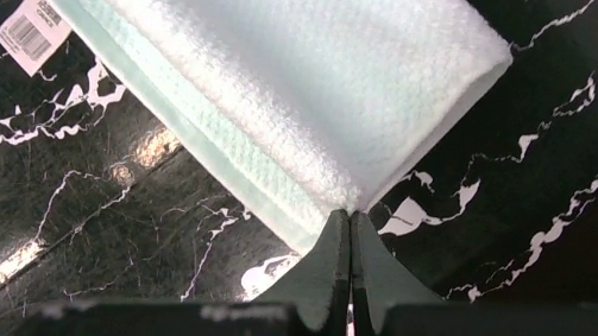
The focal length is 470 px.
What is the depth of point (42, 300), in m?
0.236
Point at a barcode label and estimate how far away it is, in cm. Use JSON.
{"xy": [32, 33], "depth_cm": 23.2}
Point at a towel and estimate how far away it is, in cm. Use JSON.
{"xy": [304, 56], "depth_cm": 16.9}
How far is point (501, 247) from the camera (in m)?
0.207
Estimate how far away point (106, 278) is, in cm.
23.1
